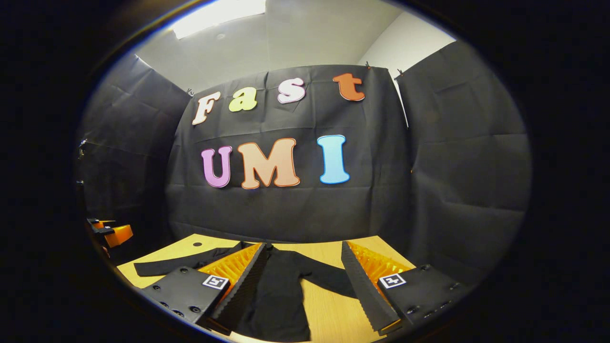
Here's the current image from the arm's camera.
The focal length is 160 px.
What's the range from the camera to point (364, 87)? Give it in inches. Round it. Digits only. 33
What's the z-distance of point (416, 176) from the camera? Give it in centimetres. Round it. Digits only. 79
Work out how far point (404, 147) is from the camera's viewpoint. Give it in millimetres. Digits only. 796
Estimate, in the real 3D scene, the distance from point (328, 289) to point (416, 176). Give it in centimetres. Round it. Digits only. 86
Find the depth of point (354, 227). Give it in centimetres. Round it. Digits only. 81
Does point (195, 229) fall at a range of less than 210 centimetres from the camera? Yes
